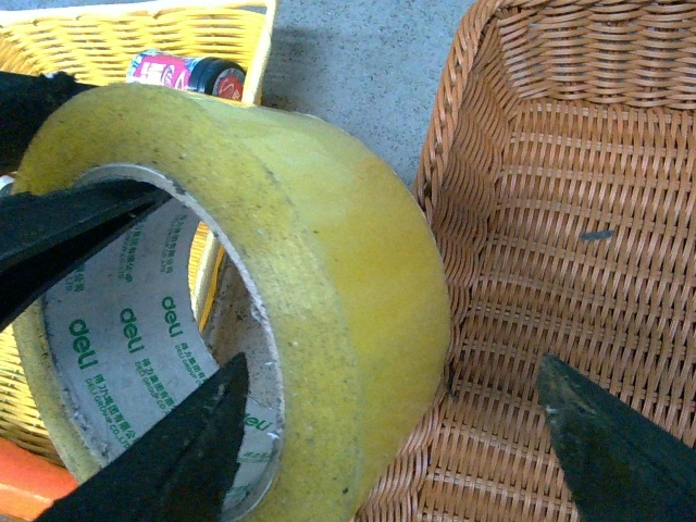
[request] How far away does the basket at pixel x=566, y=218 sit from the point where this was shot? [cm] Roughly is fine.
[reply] 24 centimetres or so.
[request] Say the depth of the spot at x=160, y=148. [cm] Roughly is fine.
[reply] 8 centimetres.
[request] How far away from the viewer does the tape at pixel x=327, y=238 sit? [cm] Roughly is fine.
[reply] It's about 7 centimetres away.
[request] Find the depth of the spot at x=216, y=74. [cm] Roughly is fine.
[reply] The camera is 29 centimetres from the spot at x=216, y=74.
